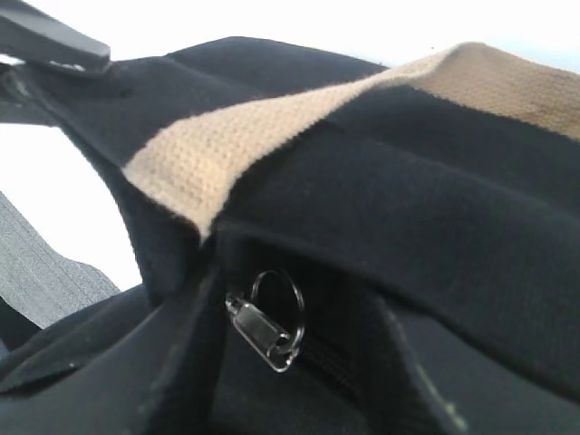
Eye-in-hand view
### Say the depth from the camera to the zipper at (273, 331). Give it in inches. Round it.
4 inches

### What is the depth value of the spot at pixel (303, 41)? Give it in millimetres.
257 millimetres

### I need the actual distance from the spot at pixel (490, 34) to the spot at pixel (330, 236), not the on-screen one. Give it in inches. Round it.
7 inches

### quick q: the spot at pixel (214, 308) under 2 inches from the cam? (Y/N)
N

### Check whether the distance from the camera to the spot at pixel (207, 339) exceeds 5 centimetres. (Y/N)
Y

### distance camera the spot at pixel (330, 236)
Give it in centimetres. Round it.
10 centimetres

